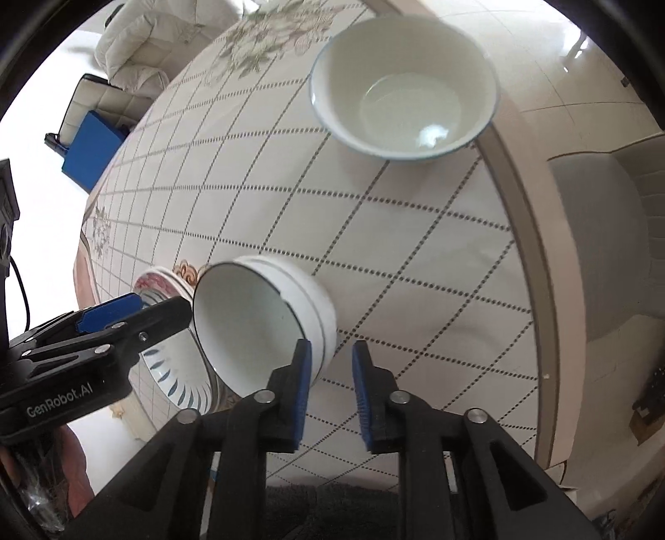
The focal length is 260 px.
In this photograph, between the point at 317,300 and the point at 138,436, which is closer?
the point at 317,300

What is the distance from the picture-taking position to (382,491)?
241mm

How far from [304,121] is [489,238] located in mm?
181

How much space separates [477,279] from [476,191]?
0.066 meters

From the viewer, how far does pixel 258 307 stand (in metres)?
0.158

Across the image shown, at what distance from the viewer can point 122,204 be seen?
335 millimetres

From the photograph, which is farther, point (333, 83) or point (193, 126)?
point (193, 126)

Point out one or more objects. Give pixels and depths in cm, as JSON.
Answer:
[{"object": "plates", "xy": [175, 370], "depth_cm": 30.5}, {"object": "motif", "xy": [187, 270], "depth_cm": 28.2}, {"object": "blue-rimmed bowl", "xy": [405, 87], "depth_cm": 15.7}]

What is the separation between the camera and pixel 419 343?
0.195 meters

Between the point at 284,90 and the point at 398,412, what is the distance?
0.875 feet

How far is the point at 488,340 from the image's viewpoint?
0.567 feet

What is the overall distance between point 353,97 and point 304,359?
7.93 inches

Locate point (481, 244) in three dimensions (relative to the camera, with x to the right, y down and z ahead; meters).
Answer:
(0.111, -0.028, 0.164)

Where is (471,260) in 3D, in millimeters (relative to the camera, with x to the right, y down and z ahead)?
(105, -16, 169)

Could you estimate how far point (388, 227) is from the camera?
0.617ft

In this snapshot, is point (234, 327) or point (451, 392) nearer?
point (234, 327)

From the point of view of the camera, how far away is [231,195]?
23.7 centimetres

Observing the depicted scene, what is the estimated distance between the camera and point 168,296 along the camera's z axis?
23.8 centimetres
